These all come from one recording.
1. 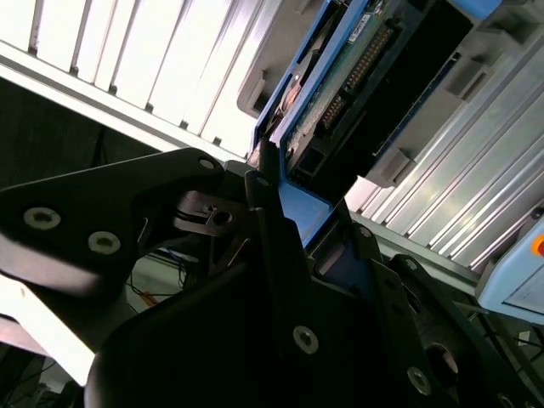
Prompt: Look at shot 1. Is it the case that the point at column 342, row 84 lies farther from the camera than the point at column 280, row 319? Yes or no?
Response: yes

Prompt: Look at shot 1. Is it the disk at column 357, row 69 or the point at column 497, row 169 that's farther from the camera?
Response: The point at column 497, row 169 is the more distant one.

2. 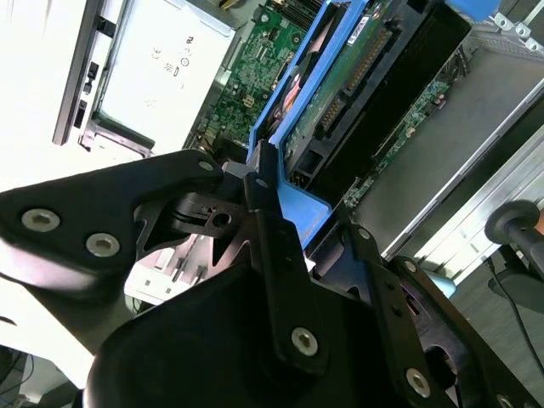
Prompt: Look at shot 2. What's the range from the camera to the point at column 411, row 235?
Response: About 34.2cm from the camera.

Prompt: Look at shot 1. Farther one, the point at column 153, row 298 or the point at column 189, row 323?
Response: The point at column 153, row 298, I'd say.

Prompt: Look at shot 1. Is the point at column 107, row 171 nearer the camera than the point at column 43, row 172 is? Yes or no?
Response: yes

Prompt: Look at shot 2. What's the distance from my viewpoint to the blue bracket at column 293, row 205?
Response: Around 13.1cm.

